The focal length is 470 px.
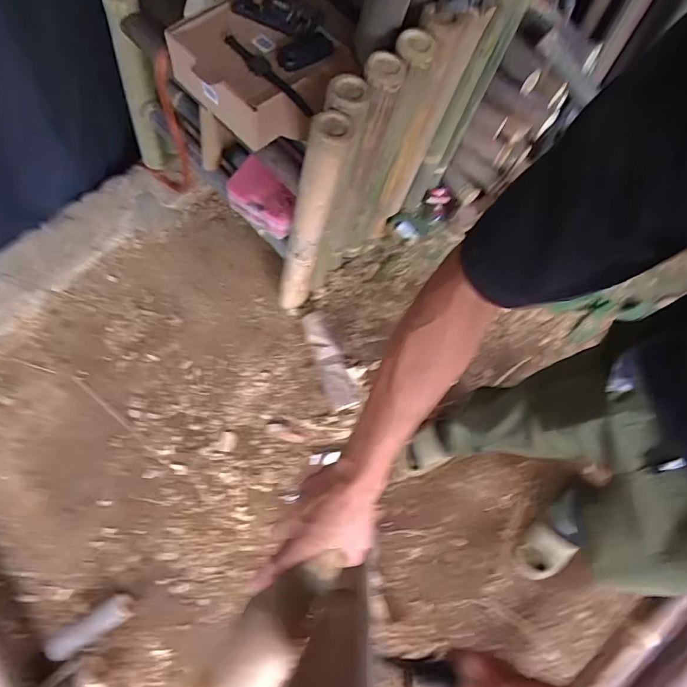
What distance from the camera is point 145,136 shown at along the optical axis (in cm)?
131.6

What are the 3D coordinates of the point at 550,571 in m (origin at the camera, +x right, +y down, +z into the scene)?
(0.479, 0.533, 1.102)

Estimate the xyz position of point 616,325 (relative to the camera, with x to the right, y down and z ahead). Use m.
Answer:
(0.360, -0.022, 0.638)

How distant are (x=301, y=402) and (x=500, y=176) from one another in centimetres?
87.7

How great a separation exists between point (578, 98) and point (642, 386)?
1.374 meters

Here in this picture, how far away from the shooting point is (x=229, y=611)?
1112 millimetres

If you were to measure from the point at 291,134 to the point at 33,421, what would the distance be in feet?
3.302

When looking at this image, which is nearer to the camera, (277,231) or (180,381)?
(277,231)

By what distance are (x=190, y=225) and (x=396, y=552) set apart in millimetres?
1082

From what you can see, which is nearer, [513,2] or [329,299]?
[513,2]

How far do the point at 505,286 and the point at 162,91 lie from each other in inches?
44.79

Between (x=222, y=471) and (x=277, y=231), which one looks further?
(x=222, y=471)

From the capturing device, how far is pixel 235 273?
1.377 metres

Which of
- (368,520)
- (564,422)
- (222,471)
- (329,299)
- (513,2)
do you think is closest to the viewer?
(368,520)

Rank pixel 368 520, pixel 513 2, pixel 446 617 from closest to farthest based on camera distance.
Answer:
pixel 368 520 → pixel 513 2 → pixel 446 617

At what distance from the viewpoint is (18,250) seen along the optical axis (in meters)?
1.326

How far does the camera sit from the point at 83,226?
53.80 inches

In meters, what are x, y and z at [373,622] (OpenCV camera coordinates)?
(0.069, 0.649, 1.081)

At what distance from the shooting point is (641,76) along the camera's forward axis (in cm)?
27.3

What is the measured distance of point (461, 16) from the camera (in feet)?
2.875

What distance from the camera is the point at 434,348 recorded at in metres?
0.430

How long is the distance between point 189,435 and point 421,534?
0.653 meters

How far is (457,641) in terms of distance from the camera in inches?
42.86
